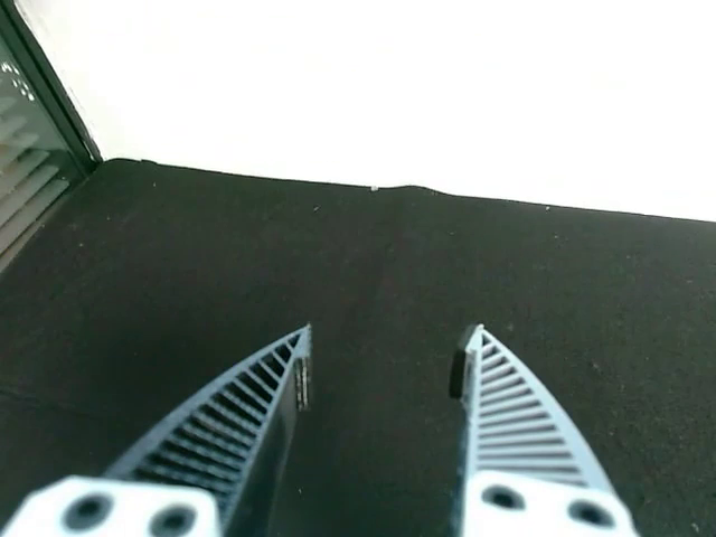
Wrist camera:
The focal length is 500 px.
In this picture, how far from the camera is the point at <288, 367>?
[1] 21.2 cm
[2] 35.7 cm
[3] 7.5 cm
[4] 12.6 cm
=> 4
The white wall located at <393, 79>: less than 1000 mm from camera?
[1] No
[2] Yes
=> 2
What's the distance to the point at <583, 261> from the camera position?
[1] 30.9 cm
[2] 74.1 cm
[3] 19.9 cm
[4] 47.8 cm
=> 4
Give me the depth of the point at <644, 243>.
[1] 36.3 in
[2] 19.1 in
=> 2
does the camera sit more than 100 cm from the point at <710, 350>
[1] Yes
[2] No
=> 2
